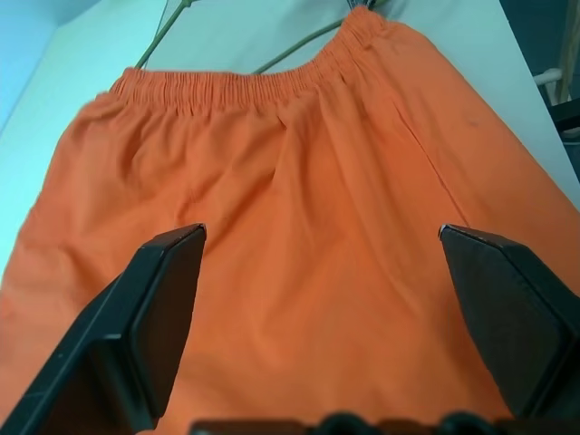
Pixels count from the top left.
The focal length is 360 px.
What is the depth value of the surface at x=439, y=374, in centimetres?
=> That's 14.0 centimetres.
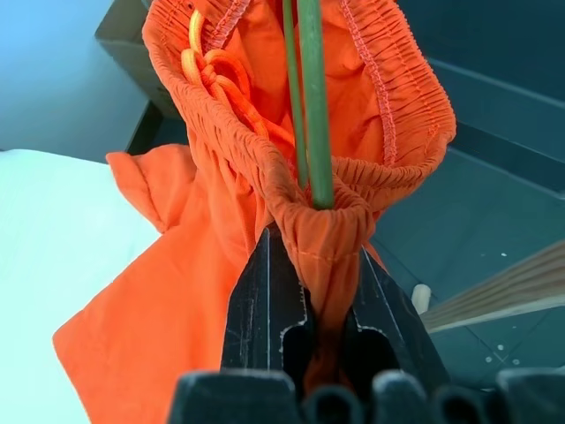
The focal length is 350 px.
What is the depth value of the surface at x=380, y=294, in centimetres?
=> That's 6.6 centimetres.
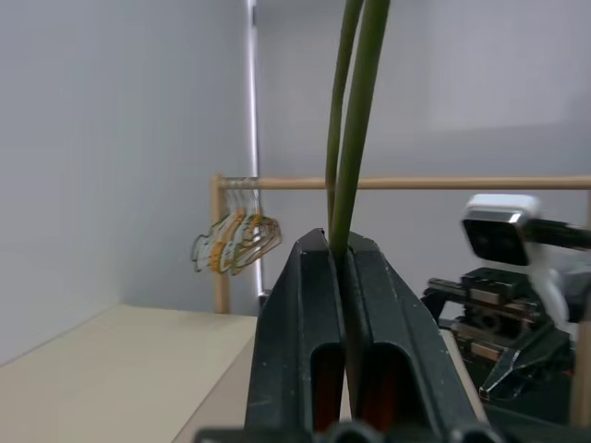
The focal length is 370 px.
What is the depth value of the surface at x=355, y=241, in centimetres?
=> That's 7.9 centimetres.
